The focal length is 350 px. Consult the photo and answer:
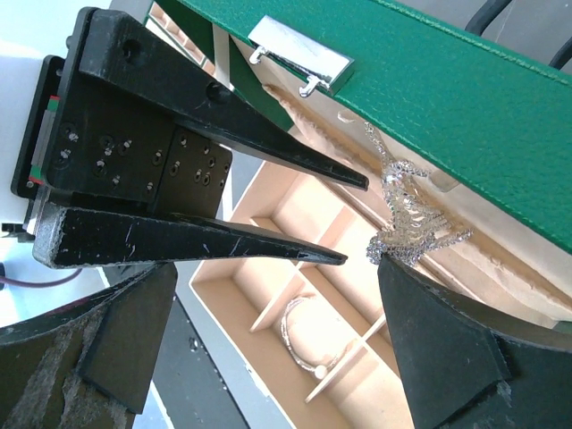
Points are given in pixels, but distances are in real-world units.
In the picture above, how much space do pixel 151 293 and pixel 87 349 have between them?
0.131 ft

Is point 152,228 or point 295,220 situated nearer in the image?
point 152,228

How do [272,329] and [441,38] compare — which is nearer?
[441,38]

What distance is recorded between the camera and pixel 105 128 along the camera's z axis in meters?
0.125

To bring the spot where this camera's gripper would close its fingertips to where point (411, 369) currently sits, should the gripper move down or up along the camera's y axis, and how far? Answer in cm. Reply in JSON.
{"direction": "down", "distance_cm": 2.9}

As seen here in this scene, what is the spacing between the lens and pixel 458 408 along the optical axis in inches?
3.28

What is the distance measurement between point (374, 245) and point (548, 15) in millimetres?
215

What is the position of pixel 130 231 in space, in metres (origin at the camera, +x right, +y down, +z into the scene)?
(-0.057, 0.005, 0.127)

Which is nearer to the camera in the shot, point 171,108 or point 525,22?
point 171,108

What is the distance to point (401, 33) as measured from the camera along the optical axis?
0.299ft

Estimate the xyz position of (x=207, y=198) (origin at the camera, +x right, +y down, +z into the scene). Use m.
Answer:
(-0.041, -0.010, 0.185)

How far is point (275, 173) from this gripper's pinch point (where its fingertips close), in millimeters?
174

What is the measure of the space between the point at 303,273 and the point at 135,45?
0.766 ft

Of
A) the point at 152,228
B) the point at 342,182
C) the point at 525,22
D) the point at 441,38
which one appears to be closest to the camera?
the point at 441,38

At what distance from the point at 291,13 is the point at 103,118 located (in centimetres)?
7.4

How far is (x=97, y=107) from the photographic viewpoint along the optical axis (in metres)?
0.120

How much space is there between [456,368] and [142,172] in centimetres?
13.0

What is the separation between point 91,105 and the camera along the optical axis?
11.8 cm

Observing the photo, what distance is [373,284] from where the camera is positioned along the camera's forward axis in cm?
30.0

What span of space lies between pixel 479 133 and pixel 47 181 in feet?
0.416

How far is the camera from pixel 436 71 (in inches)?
3.38

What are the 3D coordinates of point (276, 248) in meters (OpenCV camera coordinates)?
(-0.004, 0.013, 0.151)

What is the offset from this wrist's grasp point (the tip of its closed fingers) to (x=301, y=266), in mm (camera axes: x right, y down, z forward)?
(18, 24, 168)

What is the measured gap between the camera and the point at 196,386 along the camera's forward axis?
1.433 feet

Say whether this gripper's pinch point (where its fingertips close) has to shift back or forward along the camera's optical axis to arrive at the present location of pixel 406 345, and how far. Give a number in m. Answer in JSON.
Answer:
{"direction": "back", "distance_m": 0.032}

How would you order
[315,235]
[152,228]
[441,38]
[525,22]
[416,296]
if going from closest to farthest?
1. [441,38]
2. [416,296]
3. [152,228]
4. [525,22]
5. [315,235]

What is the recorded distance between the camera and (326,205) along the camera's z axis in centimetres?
32.8
